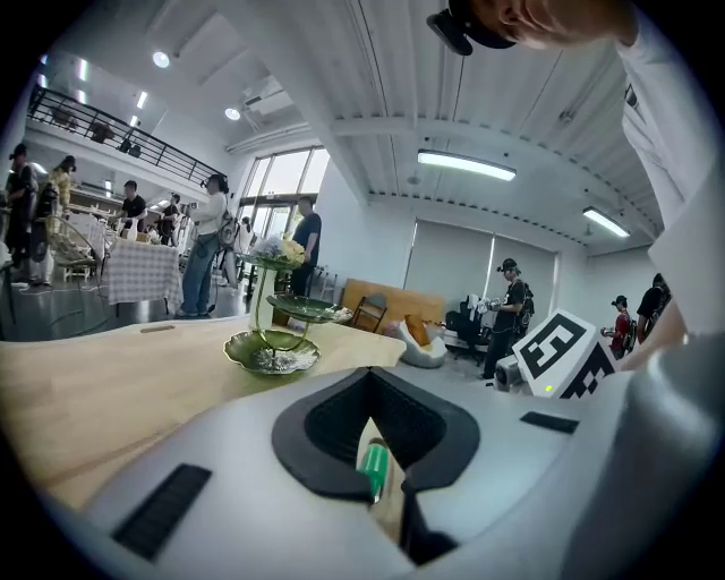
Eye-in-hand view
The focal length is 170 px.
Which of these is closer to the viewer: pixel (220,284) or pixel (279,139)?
pixel (220,284)
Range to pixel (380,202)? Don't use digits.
three hundred forty-six centimetres
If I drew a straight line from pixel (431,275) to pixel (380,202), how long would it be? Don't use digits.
one hundred ninety-one centimetres
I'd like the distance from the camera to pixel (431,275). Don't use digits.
three hundred forty-two centimetres
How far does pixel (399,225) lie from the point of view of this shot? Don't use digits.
three hundred forty-two centimetres
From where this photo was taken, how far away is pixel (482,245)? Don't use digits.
three hundred twenty-three centimetres
